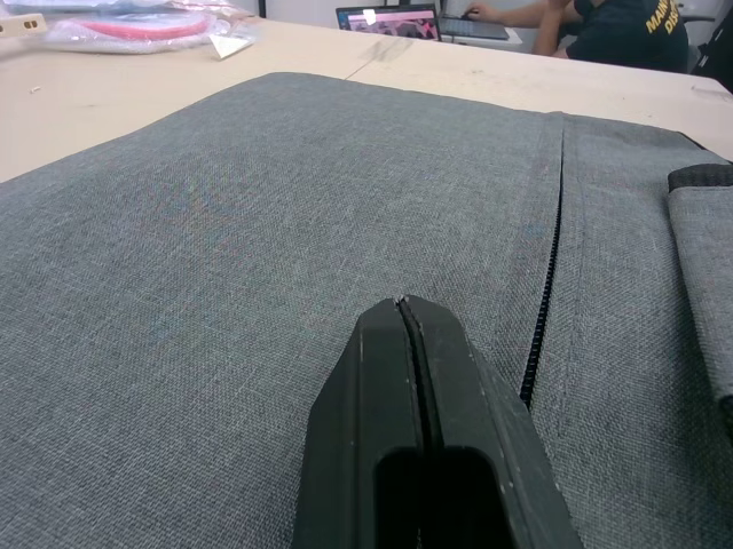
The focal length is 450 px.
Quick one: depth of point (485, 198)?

153 mm

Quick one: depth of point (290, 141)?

182 mm

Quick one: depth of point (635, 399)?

89 mm

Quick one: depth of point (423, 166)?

173 mm

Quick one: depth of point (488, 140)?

207 mm

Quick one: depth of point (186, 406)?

90 mm

